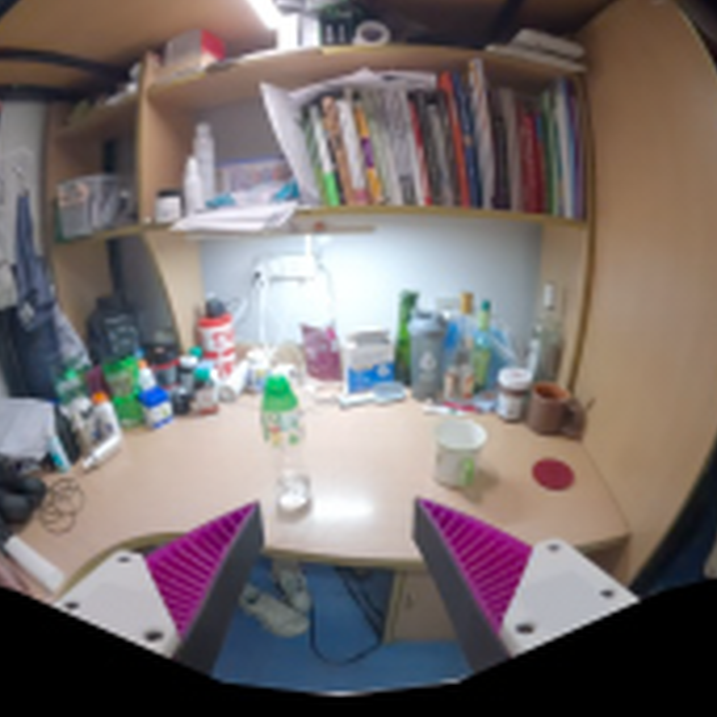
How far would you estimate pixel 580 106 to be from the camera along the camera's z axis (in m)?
0.514

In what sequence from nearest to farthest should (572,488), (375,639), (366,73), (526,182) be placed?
1. (366,73)
2. (572,488)
3. (526,182)
4. (375,639)

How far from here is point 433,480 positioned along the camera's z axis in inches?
25.08

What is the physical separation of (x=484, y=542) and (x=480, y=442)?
55.3 centimetres

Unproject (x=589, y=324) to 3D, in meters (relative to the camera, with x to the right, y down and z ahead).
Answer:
(0.511, -0.075, 0.692)

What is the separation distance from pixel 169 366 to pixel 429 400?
0.679 meters

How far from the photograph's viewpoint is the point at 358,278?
3.609 feet

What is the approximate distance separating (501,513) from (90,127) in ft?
4.481

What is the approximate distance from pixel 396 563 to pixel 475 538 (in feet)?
1.451

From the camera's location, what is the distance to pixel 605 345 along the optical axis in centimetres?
62.3

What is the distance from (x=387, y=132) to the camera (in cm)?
63.9

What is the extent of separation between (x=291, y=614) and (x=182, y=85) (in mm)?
1554

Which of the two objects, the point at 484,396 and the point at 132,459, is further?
the point at 484,396

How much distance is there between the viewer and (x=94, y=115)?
590 millimetres

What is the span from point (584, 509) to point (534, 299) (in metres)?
0.734

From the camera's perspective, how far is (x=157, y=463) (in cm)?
65.5

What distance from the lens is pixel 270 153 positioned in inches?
35.96

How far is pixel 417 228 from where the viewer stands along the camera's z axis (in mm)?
1029

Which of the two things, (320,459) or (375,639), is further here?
(375,639)

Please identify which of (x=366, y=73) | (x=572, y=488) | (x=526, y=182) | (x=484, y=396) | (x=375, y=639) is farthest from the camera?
(x=375, y=639)

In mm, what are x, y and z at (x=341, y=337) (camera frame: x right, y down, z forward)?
(-53, -67, 1171)

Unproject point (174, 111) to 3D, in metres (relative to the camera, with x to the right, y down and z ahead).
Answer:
(-0.468, -0.648, 0.695)

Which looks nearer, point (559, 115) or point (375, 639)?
point (559, 115)
